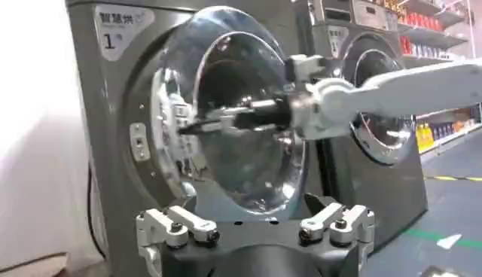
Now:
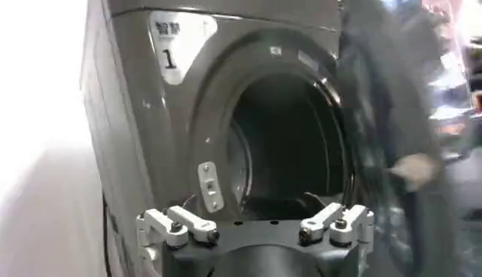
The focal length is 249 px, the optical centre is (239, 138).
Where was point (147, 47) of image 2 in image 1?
[93, 32]
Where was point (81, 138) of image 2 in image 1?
[75, 110]
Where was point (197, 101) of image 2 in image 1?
[131, 75]
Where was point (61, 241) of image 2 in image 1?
[52, 196]
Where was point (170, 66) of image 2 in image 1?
[109, 47]
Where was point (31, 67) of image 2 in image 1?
[33, 44]
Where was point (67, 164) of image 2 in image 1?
[61, 132]
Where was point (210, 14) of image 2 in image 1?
[149, 7]
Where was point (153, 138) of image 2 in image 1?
[93, 101]
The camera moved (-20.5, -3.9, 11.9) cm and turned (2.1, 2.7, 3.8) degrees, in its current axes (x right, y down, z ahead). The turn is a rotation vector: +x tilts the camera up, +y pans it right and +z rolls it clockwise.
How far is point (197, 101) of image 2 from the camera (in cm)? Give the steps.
In image 1: (131, 75)
Lens distortion: small
Without the rotation = (131, 75) rotated by (-2.1, -2.7, -3.8) degrees = (114, 91)
Disparity in x = 114 - 197 = -83 px
Pixels from centre = 114 - 239 = -125 px
Depth = (focal length · move right - pixels from centre · move ahead) / disparity = (249 · (-20.5) - (-125) · 11.9) / (-83) = (-5104.5 - (-1487.5)) / (-83) = -3617 / (-83) = 43.6 cm
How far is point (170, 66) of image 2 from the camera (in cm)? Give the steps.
In image 1: (109, 47)
Lens distortion: small
Without the rotation = (109, 47) rotated by (-2.1, -2.7, -3.8) degrees = (90, 64)
Disparity in x = 90 - 170 = -80 px
Pixels from centre = 90 - 239 = -149 px
Depth = (focal length · move right - pixels from centre · move ahead) / disparity = (249 · (-20.5) - (-149) · 11.9) / (-80) = (-5104.5 - (-1773.1)) / (-80) = -3331.4 / (-80) = 41.6 cm
